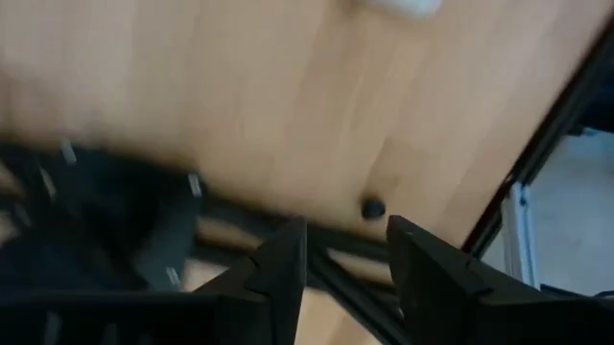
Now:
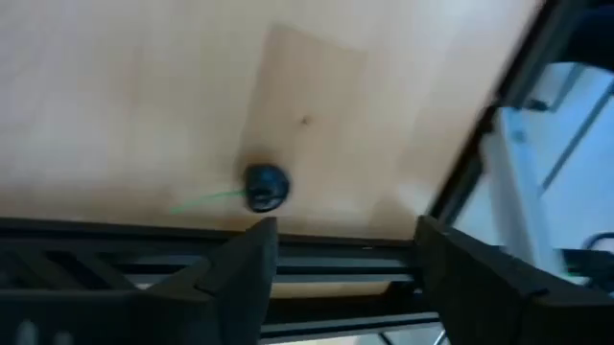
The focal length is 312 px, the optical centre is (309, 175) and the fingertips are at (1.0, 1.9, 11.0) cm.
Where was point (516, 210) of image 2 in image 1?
[516, 249]
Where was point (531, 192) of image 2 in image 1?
[527, 240]
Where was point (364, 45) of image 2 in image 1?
[432, 146]
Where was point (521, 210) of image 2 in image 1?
[518, 249]
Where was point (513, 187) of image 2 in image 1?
[516, 235]
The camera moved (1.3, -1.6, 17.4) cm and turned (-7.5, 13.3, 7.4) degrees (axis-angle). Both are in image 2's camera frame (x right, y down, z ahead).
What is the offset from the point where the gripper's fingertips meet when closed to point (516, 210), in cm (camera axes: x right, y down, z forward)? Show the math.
Same point in image 1: (516, 249)
Lens distortion: small
With the camera's turn undone = (516, 249) rotated by (7.5, -13.3, -7.4) degrees = (426, 182)
Disparity in x = 426 − 516 = -90 px
Pixels from centre = 426 − 309 = 117 px
Depth = (focal length × move right − pixels from centre × move ahead) ÷ disparity = (312 × 1.3 − 117 × 17.4) ÷ (-90) = (405.6 − 2035.8) ÷ (-90) = -1630.2 ÷ (-90) = 18.1 cm
Right of the camera = (x − centre x) × depth ÷ focal length = (516 − 309) × 18.1 ÷ 312 = 12.0 cm
Down from the camera = (y − centre y) × depth ÷ focal length = (210 − 175) × 18.1 ÷ 312 = 2.0 cm
Offset = (right, down, depth) − fingertips = (12.0, 2.0, 18.1) − (1.0, 1.9, 11.0) = (11.0, 0.1, 7.1) cm
Between the fingers? no
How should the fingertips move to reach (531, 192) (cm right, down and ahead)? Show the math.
Same point in image 1: (527, 240)
Lens distortion: small
With the camera's turn undone = (527, 240) rotated by (7.5, -13.3, -7.4) degrees = (434, 173)
Disparity in x = 434 − 531 = -97 px
Pixels from centre = 434 − 309 = 125 px
Depth = (focal length × move right − pixels from centre × move ahead) ÷ disparity = (312 × 1.3 − 125 × 17.4) ÷ (-97) = (405.6 − 2175) ÷ (-97) = -1769.4 ÷ (-97) = 18.2 cm
Right of the camera ≈ 13.1 cm
Down from the camera ≈ 1.0 cm
Offset = (right, down, depth) − fingertips = (13.1, 1.0, 18.2) − (1.0, 1.9, 11.0) = (12.1, -0.9, 7.2) cm
Between the fingers? no
